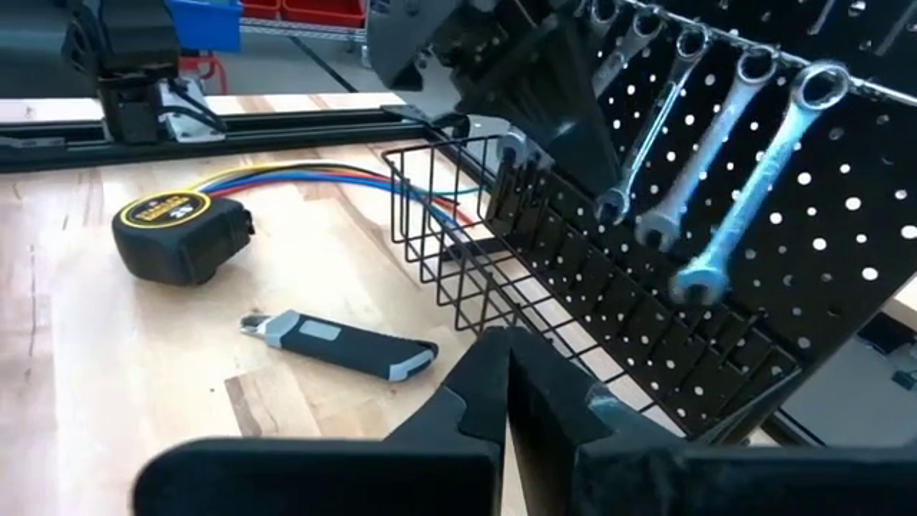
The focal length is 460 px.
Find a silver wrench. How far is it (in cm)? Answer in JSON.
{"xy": [692, 43], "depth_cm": 28.6}
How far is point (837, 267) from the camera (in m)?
0.25
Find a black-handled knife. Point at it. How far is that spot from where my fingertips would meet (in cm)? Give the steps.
Where the fingertips would meet: at (506, 339), depth ~ 10.9 cm
Black-handled knife: at (390, 357), depth ~ 33.8 cm
Forward = object depth - fingertip depth = 33.8 - 10.9 = 22.9 cm
Right of the fingertips ~ -6.2 cm
Down from the fingertips ~ 5.3 cm
Distance = sqrt(forward**2 + right**2 + down**2) = sqrt(22.9**2 + (-6.2)**2 + 5.3**2) = 24.3 cm
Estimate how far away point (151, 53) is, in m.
0.46
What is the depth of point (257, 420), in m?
0.30
